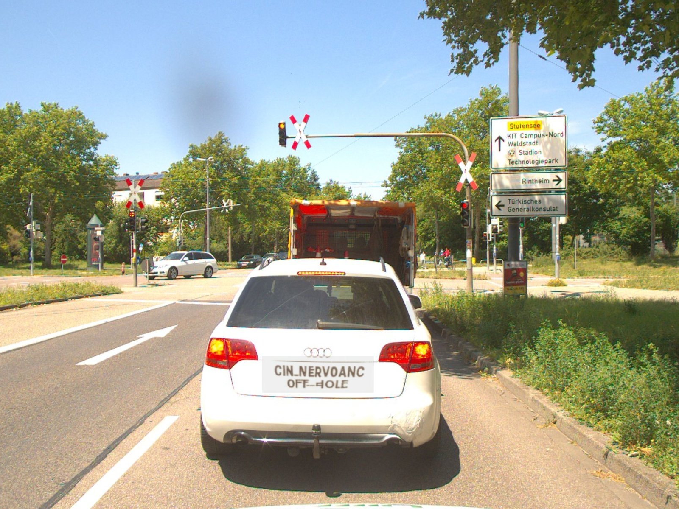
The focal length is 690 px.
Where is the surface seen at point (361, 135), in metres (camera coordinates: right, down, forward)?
(0.80, -4.15, 24.97)

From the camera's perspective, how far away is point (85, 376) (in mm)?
8202

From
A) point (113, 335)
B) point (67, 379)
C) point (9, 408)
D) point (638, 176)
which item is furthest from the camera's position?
point (638, 176)

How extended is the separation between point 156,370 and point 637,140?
52181 millimetres

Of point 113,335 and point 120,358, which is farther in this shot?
point 113,335

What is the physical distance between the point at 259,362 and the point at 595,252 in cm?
6104

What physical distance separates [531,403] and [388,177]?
63.0m

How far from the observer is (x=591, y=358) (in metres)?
7.18

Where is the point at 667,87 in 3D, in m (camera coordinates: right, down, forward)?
(5.89, -2.86, 12.36)

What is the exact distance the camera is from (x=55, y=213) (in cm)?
7503

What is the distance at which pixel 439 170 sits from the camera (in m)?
67.4

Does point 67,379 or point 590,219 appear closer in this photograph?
point 67,379

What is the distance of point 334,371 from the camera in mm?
4311

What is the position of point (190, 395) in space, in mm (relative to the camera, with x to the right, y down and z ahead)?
(-1558, 1408, 7149)

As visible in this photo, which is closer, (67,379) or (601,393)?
(601,393)

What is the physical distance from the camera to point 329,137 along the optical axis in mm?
25413

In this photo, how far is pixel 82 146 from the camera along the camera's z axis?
68.0m

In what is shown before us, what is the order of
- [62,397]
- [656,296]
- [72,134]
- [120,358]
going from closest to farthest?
[62,397] < [120,358] < [656,296] < [72,134]

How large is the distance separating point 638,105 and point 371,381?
172 feet

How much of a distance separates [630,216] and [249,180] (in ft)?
131

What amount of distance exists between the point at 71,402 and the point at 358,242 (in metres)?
8.95

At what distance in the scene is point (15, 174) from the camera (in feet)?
215

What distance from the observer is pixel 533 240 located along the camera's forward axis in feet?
214
